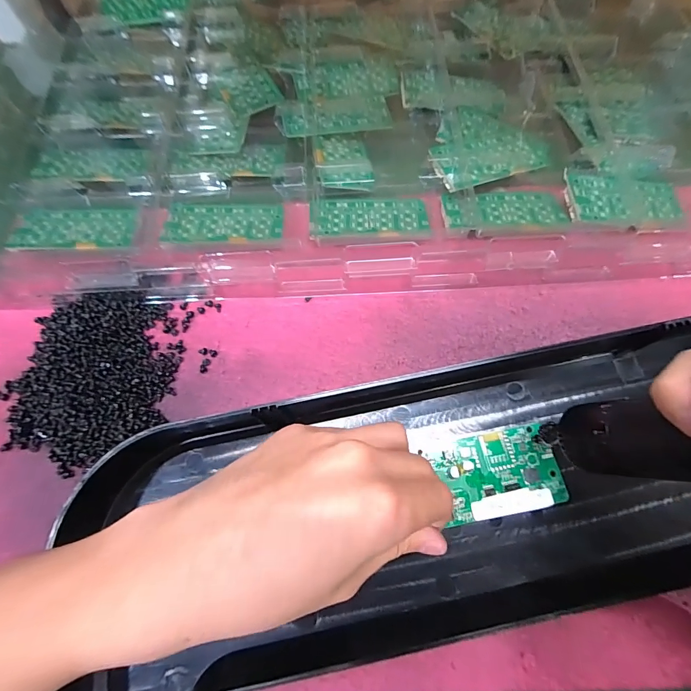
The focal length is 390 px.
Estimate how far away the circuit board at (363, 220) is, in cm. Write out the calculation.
Opposite edges: (310, 219), (428, 217)
Real size: about 9.4 cm
Size in the image = sqrt((428 - 310)^2 + (219 - 217)^2) = 118 px
Depth = focal length * real size / size in the image = 390 * 9.4 / 118 = 31.1 cm
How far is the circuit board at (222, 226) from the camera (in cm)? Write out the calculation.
Opposite edges: (164, 224), (283, 223)
Real size: about 9.4 cm
Size in the image = sqrt((283 - 164)^2 + (224 - 223)^2) = 119 px
Depth = focal length * real size / size in the image = 390 * 9.4 / 119 = 30.8 cm
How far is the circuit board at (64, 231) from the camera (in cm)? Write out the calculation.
Opposite edges: (12, 230), (136, 229)
Real size: about 9.7 cm
Size in the image = sqrt((136 - 12)^2 + (230 - 229)^2) = 124 px
Depth = focal length * real size / size in the image = 390 * 9.7 / 124 = 30.5 cm
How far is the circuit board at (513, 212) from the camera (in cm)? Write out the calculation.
Opposite edges: (443, 211), (564, 207)
Real size: about 9.7 cm
Size in the image = sqrt((564 - 443)^2 + (211 - 207)^2) = 121 px
Depth = focal length * real size / size in the image = 390 * 9.7 / 121 = 31.3 cm
